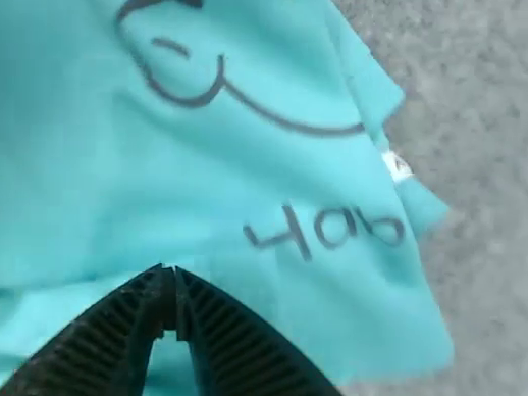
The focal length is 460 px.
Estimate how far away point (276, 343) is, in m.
0.098
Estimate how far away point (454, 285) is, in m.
0.191
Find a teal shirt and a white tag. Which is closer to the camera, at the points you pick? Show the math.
Teal shirt: at (89, 131), depth ≈ 13.8 cm
White tag: at (399, 168), depth ≈ 17.0 cm
Compare the depths: 13.8 < 17.0
Closer to the camera: teal shirt
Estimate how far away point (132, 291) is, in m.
0.115
